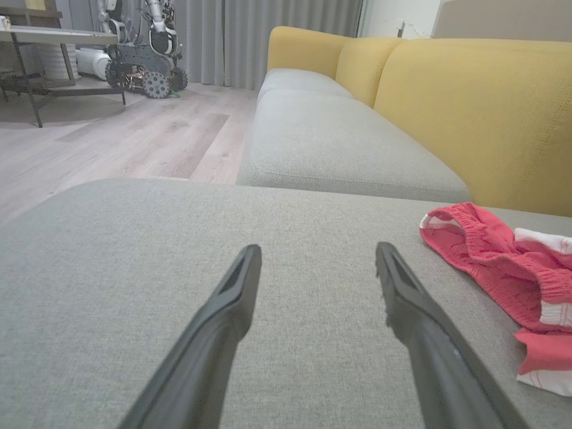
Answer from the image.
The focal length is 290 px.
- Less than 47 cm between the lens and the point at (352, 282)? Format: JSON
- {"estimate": true}
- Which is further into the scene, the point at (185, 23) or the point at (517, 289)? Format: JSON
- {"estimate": "point at (185, 23)"}
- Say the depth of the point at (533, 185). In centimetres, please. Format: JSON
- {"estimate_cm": 58.8}
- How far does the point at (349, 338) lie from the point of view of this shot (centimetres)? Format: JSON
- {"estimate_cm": 22.2}
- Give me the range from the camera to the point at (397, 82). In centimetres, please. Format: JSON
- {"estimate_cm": 126.4}
